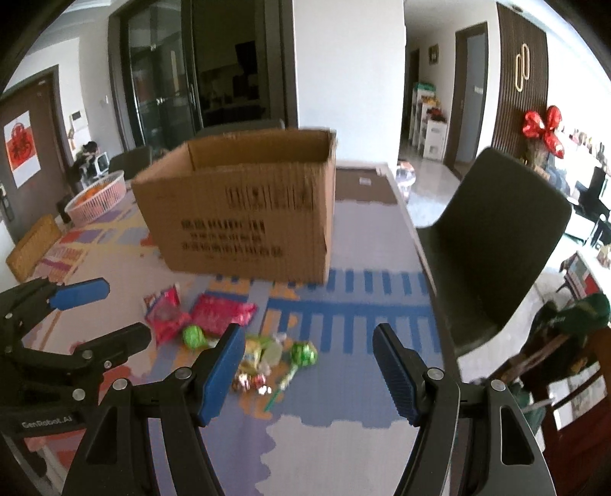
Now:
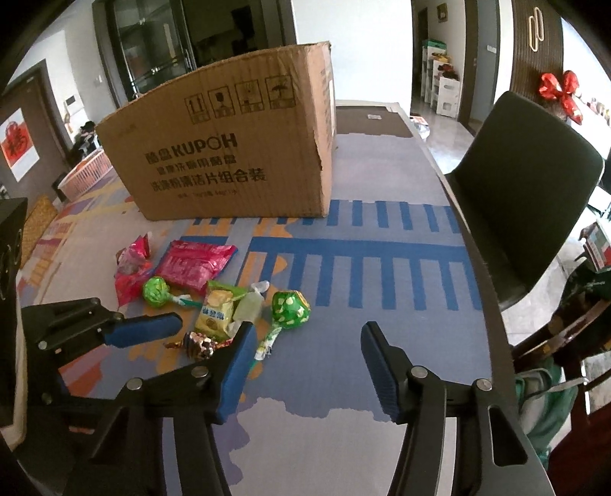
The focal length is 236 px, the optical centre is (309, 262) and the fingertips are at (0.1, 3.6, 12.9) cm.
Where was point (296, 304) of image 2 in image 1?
[309, 352]
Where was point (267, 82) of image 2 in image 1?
[294, 190]
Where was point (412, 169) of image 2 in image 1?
[394, 238]
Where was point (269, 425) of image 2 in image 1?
[290, 434]
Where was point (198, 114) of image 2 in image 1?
[235, 202]
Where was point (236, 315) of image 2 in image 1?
[264, 358]
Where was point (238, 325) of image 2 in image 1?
[266, 365]
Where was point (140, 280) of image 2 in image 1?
[178, 327]
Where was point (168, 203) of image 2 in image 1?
[194, 260]
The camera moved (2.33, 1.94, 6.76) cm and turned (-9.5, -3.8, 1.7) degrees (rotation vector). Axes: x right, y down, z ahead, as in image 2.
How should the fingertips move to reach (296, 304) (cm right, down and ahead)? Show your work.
In image 1: (309, 352)
Lens distortion: small
Corrected for the turn = (309, 352) rotated by (9.5, 3.8, -1.7) degrees = (326, 309)
Disparity in x = 326 - 296 = 30 px
Pixels from centre = 326 - 309 = 17 px
Depth = (focal length × move right - pixels from centre × move ahead) / disparity = (236 × 2.33 - 17 × 6.76) / 30 = (549.88 - 114.92) / 30 = 434.96 / 30 = 14.5 cm
Right of the camera = (x - centre x) × depth / focal length = (296 - 309) × 14.5 / 236 = -0.8 cm
Down from the camera = (y - centre y) × depth / focal length = (304 - 262) × 14.5 / 236 = 2.6 cm
Offset = (right, down, depth) - fingertips = (-0.8, 2.6, 14.5) - (0.1, 3.6, 12.9) = (-0.9, -1.0, 1.6) cm
Is that point where the fingertips would close? no
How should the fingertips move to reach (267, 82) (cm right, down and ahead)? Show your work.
In image 1: (294, 190)
Lens distortion: too large to triangulate
Depth ≈ 11.3 cm
Right of the camera ≈ -2.6 cm
Down from the camera ≈ -11.2 cm
Offset = (right, down, depth) - fingertips = (-2.6, -11.2, 11.3) - (0.1, 3.6, 12.9) = (-2.7, -14.8, -1.6) cm
Is that point where the fingertips would close? no
